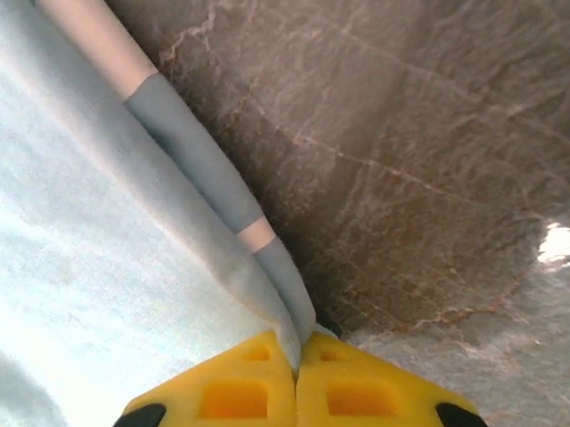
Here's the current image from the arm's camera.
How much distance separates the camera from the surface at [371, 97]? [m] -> 0.065 meters
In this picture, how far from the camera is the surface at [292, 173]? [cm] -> 8.0 centimeters
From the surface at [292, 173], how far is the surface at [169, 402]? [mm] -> 42 millimeters
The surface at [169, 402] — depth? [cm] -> 6.6 centimeters
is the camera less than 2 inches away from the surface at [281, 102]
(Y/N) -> N
